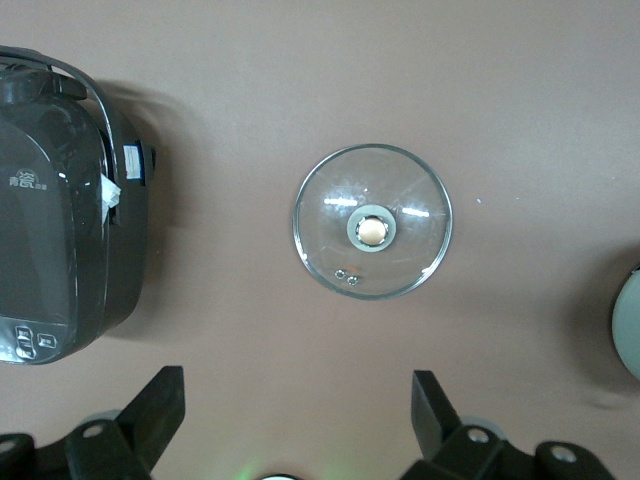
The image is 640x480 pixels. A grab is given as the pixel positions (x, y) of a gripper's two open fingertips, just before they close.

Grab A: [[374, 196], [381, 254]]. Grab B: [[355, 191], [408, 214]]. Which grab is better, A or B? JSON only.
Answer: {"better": "A", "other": "slips"}

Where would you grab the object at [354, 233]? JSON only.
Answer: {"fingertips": [[341, 233], [400, 218]]}

